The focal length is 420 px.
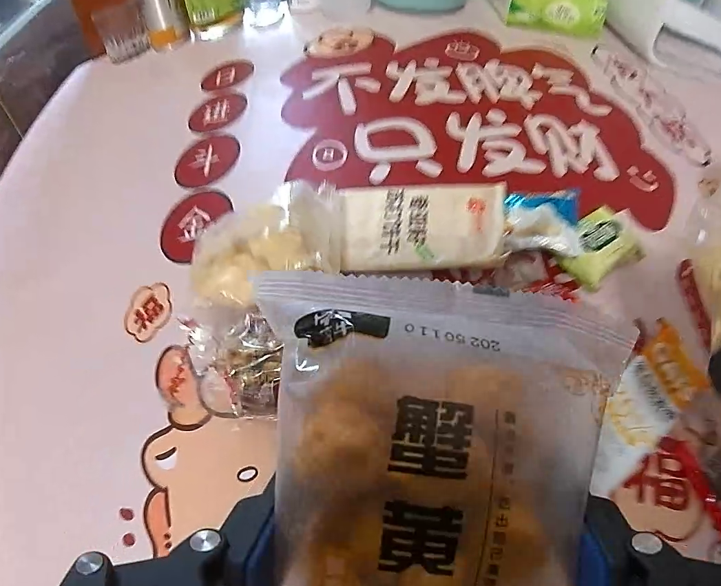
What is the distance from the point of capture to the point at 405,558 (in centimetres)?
7.8

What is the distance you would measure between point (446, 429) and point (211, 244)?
0.191 metres

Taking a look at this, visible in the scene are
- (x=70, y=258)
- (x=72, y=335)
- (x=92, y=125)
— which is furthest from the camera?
(x=92, y=125)

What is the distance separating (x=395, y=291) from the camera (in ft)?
0.350

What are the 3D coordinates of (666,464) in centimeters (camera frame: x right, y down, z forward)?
(17.3, 9.4, 18.0)

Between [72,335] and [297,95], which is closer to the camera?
[72,335]

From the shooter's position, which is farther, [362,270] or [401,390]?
[362,270]

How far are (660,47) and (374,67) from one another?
37.9 centimetres

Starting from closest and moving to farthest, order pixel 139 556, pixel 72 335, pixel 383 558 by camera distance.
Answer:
pixel 383 558 → pixel 139 556 → pixel 72 335

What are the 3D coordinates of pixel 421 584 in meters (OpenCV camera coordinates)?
(0.012, 0.064, 0.076)

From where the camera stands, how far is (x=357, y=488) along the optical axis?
82 mm

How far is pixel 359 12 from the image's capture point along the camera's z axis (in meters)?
0.447

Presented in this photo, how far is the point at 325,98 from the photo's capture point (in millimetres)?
346

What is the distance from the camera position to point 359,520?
80 millimetres

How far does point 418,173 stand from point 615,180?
6.37 inches

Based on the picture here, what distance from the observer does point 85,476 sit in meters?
0.198

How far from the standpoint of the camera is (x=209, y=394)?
22.0 cm

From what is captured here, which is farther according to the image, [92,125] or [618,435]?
[92,125]

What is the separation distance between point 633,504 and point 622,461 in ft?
0.111

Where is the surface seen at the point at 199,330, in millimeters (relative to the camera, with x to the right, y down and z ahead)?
(-87, 18, 216)

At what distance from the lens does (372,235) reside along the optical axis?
24.1 cm

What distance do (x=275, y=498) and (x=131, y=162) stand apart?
346mm

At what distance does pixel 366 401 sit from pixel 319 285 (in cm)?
3.4
